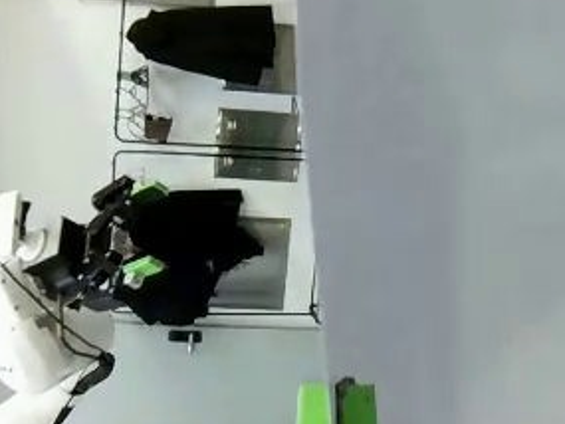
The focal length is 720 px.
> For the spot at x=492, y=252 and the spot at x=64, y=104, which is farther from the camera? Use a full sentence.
From the camera's viewpoint, the farther of the spot at x=492, y=252 and the spot at x=64, y=104 is the spot at x=64, y=104.
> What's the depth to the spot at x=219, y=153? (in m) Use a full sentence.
From where the picture was taken, the spot at x=219, y=153 is about 4.60 metres away.
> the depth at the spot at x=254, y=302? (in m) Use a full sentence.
In camera coordinates, the spot at x=254, y=302 has a depth of 4.90 metres.
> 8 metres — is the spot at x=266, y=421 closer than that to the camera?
Yes
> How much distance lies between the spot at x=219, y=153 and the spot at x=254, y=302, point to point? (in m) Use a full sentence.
The estimated distance from the spot at x=254, y=302 to the spot at x=219, y=153 is 1.06 metres.
